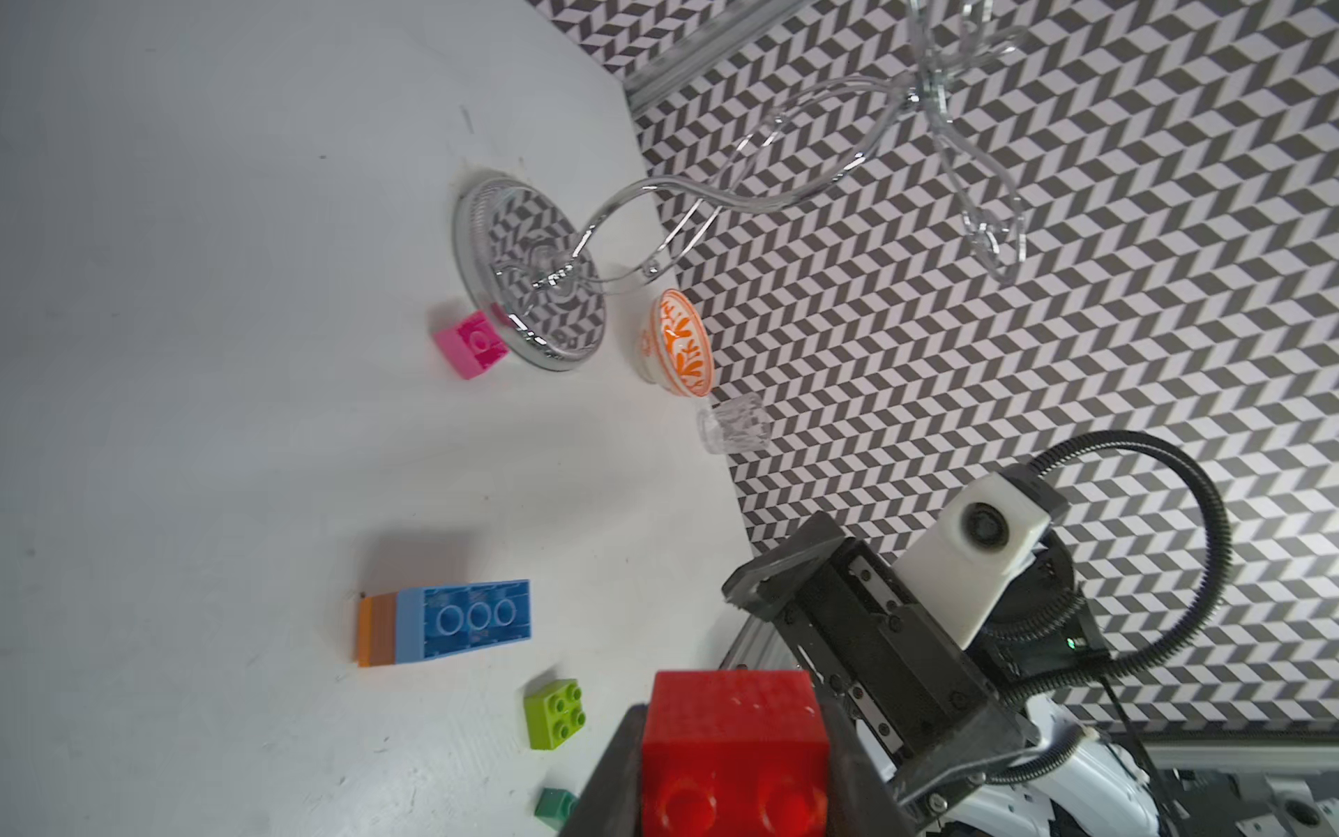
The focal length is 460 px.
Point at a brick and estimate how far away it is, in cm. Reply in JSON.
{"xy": [731, 714], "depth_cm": 7.8}
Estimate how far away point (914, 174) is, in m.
0.601
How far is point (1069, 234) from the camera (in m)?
0.543
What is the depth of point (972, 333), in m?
0.604
